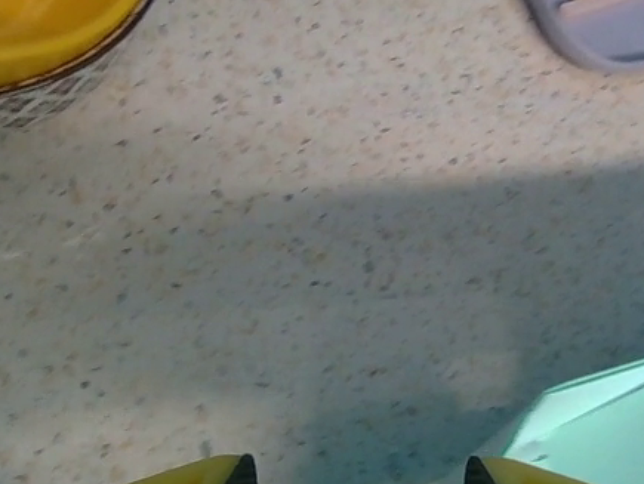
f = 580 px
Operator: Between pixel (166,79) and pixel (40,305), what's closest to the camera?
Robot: pixel (40,305)
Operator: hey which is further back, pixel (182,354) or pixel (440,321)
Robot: pixel (440,321)
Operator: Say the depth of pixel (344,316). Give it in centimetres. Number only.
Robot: 21
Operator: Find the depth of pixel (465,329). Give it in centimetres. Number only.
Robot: 22
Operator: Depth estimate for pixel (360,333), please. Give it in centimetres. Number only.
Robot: 20
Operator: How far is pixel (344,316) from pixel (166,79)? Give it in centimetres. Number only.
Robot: 11
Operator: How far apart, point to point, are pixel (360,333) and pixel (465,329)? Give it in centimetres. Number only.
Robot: 4
